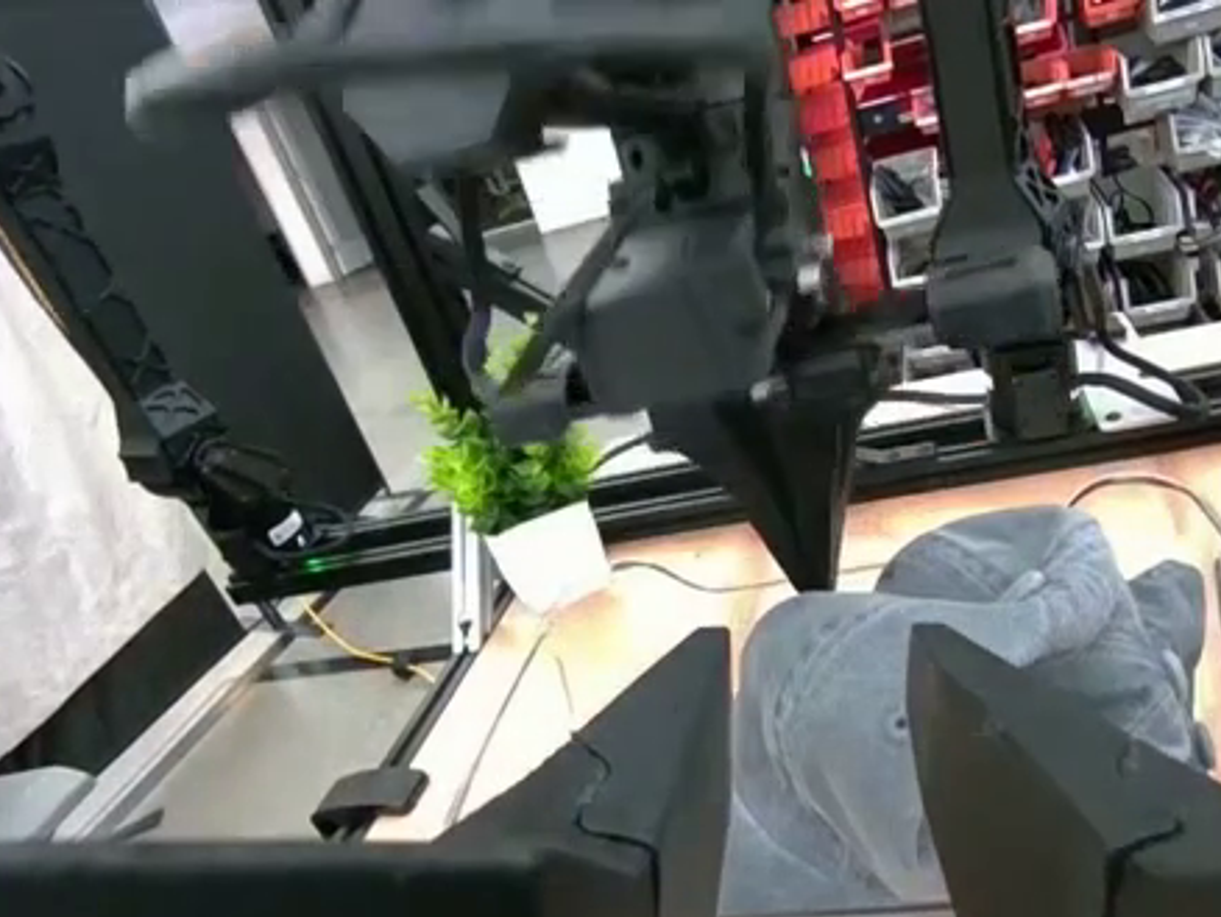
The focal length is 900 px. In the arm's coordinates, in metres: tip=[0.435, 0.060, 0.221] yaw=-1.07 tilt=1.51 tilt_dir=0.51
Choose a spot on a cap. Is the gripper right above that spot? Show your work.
Cap: pixel (840, 703)
Where the gripper would land: below the picture
Error right in the picture ≈ -0.004 m
Error up in the picture ≈ 0.092 m
Picture right, in the arm's axes = (cos(yaw), sin(yaw)) = (cos(-1.07), sin(-1.07)) = (0.480, -0.877)
Picture up, in the arm's axes = (-sin(yaw), cos(yaw)) = (0.877, 0.480)
Move = error right * picture right + error up * picture up = -0.004 * (0.480, -0.877) + 0.092 * (0.877, 0.480) = (0.079, 0.048) m
Target = tip + move = (0.435, 0.060) + (0.079, 0.048) = (0.514, 0.108) m
Distance to move = sqrt(0.079^2 + 0.048^2) = 0.092 m
Lined up (within 0.02 m)? 0.092 >= 0.02, so no
